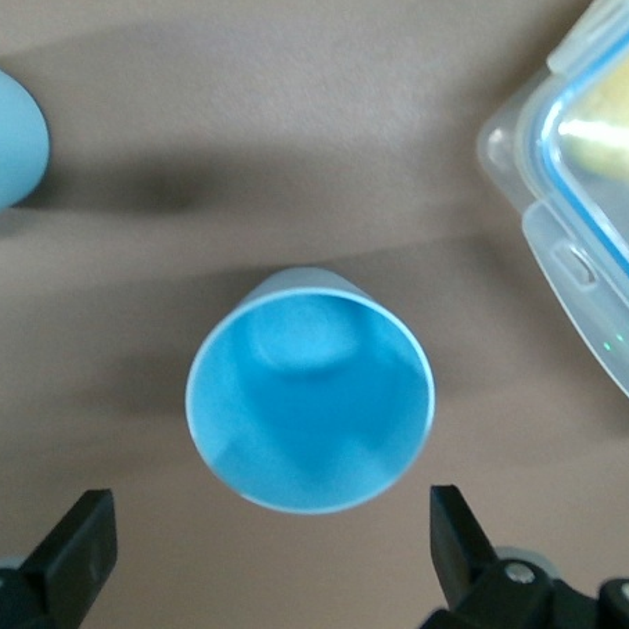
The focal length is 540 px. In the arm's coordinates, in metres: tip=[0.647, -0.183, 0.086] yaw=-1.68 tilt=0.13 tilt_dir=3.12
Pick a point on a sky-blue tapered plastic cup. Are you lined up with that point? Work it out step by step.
Sky-blue tapered plastic cup: at (311, 392)
Going straight down, the gripper lands at: (282, 384)
Gap right in the picture ≈ 0.013 m
Gap up in the picture ≈ -0.006 m
Picture right, in the arm's axes = (cos(yaw), sin(yaw)) = (cos(-1.68), sin(-1.68)) = (-0.109, -0.994)
Picture up, in the arm's axes = (-sin(yaw), cos(yaw)) = (0.994, -0.109)
Move = gap right × picture right + gap up × picture up = 0.013 × (-0.109, -0.994) + (-0.006) × (0.994, -0.109) = (-0.007, -0.012) m
New position = tip + move = (0.647, -0.183) + (-0.007, -0.012) = (0.640, -0.195) m
Distance to move = √((-0.007)² + (-0.012)²) = 0.014 m
Lined up (within 0.02 m)? 0.014 < 0.02, so yes
